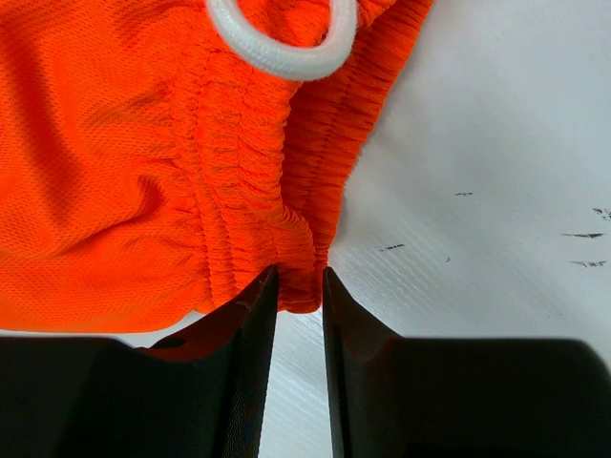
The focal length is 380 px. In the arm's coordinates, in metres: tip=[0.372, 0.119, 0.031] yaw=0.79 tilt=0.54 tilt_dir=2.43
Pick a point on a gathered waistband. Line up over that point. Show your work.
Gathered waistband: at (240, 172)
Spot straight below the gripper: (300, 270)
Gap right in the image ≈ -0.020 m
Gap up in the image ≈ 0.042 m
Image right, in the arm's axes = (cos(yaw), sin(yaw)) = (cos(0.79), sin(0.79)) = (0.704, 0.710)
Image up, in the arm's axes = (-sin(yaw), cos(yaw)) = (-0.710, 0.704)
Move = gap right · image right + gap up · image up = -0.020 · (0.704, 0.710) + 0.042 · (-0.710, 0.704) = (-0.044, 0.015) m
New position = tip + move = (0.372, 0.119) + (-0.044, 0.015) = (0.328, 0.134) m
Length of the move = √((-0.044)² + 0.015²) = 0.046 m
Already lined up (within 0.02 m)? 0.046 ≥ 0.02, so no
